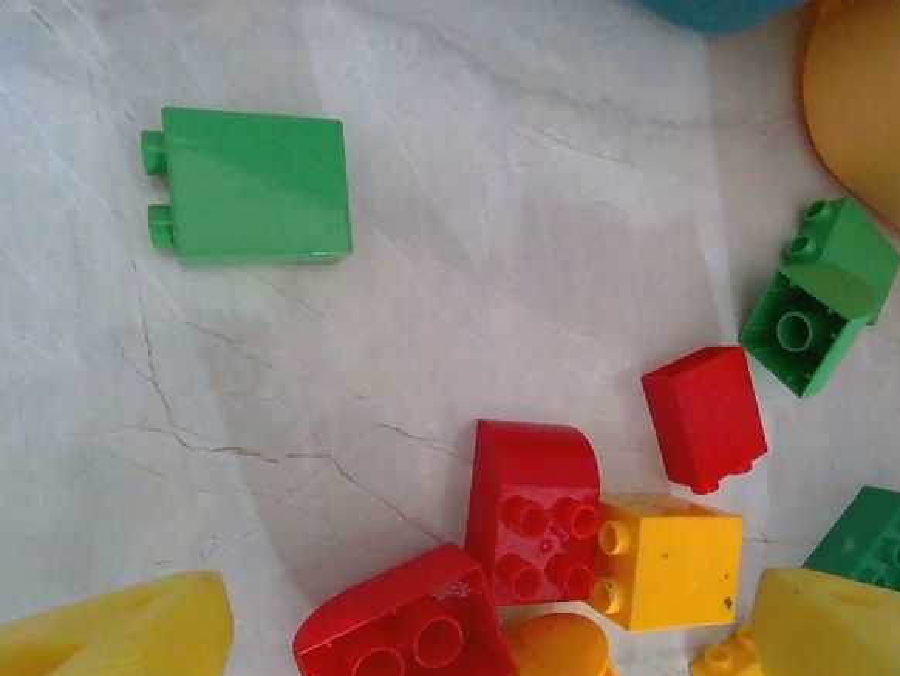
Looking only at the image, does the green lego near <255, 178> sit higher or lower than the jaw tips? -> Higher.
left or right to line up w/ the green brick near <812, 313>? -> Right.
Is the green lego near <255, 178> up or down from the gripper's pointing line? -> Up.
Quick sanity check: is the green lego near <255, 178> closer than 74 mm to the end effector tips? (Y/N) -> N.
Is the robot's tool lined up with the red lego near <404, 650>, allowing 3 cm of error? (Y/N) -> N.
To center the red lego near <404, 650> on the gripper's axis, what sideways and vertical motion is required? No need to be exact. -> 2 cm to the left, then 5 cm down.
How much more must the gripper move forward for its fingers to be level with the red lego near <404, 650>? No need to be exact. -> 3 cm.
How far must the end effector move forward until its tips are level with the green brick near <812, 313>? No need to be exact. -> 11 cm.
